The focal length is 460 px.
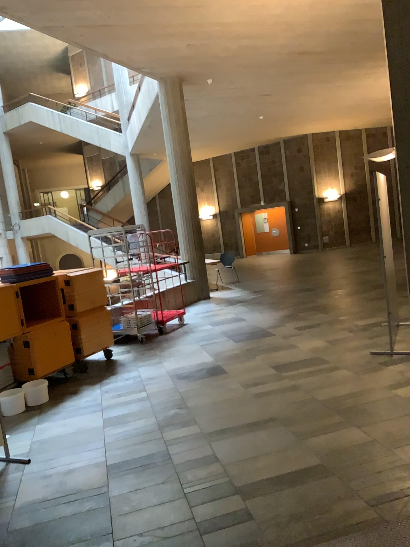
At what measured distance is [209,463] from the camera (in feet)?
10.2

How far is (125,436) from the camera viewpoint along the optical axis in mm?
3689

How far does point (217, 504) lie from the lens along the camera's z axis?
266 centimetres

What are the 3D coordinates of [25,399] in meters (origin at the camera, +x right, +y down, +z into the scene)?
(-1.77, 1.25, 4.49)

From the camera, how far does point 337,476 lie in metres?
2.75

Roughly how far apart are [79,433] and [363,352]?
297 cm

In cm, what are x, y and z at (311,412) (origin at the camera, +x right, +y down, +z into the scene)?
(85, 113, 367)

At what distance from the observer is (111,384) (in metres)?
4.94

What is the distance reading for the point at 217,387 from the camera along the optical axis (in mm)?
4484

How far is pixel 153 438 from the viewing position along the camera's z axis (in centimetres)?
358

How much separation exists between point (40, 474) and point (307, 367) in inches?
106

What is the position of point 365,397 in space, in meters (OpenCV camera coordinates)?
(1.33, 1.04, 3.80)

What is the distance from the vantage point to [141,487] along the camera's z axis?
2928 millimetres

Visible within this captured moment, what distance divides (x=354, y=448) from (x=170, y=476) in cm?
123

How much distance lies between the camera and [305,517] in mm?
2443
